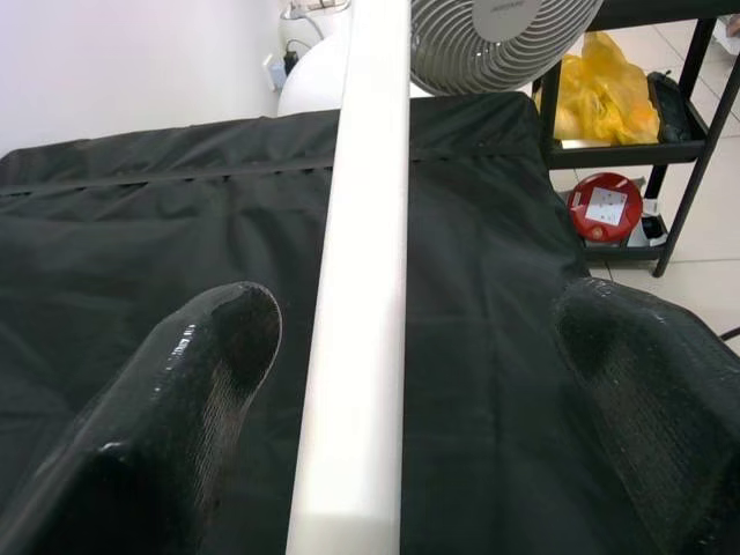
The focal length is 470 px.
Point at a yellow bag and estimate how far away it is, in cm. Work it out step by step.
Location: (601, 86)
Edge pixels: (605, 139), (614, 43)
Size in pixels = √((614 - 605)² + (139 - 43)²) = 96 px
Actual size ≈ 20.1 cm
Distance from the camera = focal length × actual size / size in pixels = 470 × 20.1 / 96 = 98.4 cm
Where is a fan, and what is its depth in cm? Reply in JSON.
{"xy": [497, 34], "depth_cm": 48.5}
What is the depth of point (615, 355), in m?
0.082
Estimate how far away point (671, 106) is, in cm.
95.9
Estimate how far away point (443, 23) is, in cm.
47.9
